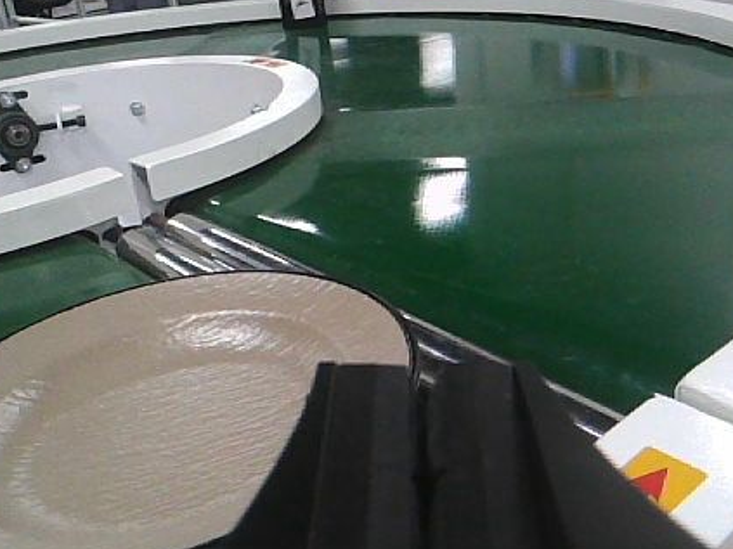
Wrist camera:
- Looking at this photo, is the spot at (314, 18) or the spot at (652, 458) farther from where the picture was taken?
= spot at (314, 18)
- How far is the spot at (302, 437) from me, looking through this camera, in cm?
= 10.0
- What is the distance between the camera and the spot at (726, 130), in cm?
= 70.1
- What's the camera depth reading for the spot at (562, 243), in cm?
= 54.7
